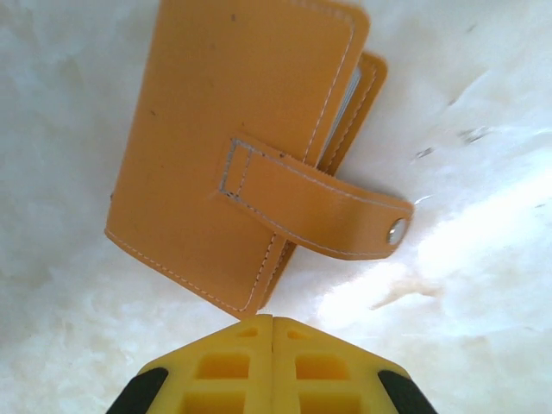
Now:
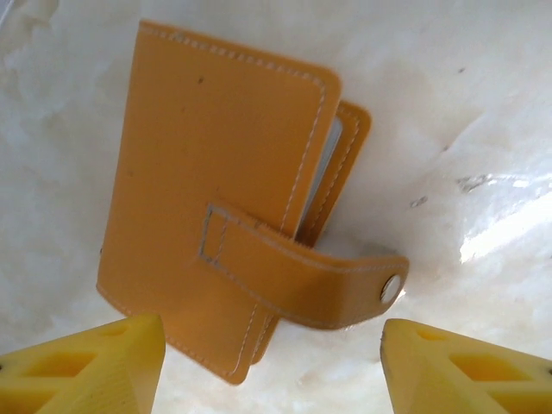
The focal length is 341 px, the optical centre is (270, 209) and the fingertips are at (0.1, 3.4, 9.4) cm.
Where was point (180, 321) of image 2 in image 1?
[194, 260]
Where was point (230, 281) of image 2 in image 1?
[250, 214]
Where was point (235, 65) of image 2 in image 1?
[270, 3]
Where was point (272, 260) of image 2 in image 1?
[295, 188]
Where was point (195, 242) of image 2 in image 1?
[216, 178]
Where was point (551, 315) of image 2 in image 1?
[535, 260]
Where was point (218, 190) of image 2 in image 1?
[244, 125]
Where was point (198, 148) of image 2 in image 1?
[228, 85]
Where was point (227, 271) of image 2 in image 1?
[247, 204]
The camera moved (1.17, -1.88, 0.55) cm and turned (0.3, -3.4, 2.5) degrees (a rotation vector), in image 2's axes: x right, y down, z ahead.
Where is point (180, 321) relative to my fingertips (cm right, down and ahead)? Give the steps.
In image 1: (194, 260)
Lens distortion: small
Without the rotation = (194, 260) rotated by (-0.3, 3.4, -2.5) degrees = (217, 264)
Disparity in y = 264 - 321 = -57 px
Pixels from centre = 264 - 209 = 55 px
Depth = (focal length · move down - pixels from centre · move ahead) / disparity = (341 · (-1.88) - 55 · 0.55) / (-57) = (-641.08 - 30.25) / (-57) = -671.33 / (-57) = 11.8 cm
Right of the camera = (x - centre x) · depth / focal length = (180 - 270) · 11.8 / 341 = -3.1 cm
Down from the camera = (y - centre y) · depth / focal length = (321 - 209) · 11.8 / 341 = 3.9 cm
Offset = (right, down, depth) - fingertips = (-3.1, 3.9, 11.8) - (0.1, 3.4, 9.4) = (-3.2, 0.5, 2.4) cm
Between the fingers? no
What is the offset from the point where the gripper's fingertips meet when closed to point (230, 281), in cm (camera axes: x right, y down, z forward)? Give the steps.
In image 1: (250, 214)
Lens distortion: small
Without the rotation = (250, 214) rotated by (-0.3, 3.4, -2.5) degrees = (271, 216)
Disparity in y = 216 - 281 = -65 px
Pixels from centre = 216 - 209 = 7 px
Depth = (focal length · move down - pixels from centre · move ahead) / disparity = (341 · (-1.88) - 7 · 0.55) / (-65) = (-641.08 - 3.85) / (-65) = -644.93 / (-65) = 9.9 cm
Right of the camera = (x - centre x) · depth / focal length = (230 - 270) · 9.9 / 341 = -1.2 cm
Down from the camera = (y - centre y) · depth / focal length = (281 - 209) · 9.9 / 341 = 2.1 cm
Offset = (right, down, depth) - fingertips = (-1.2, 2.1, 9.9) - (0.1, 3.4, 9.4) = (-1.3, -1.3, 0.5) cm
Between the fingers? maybe
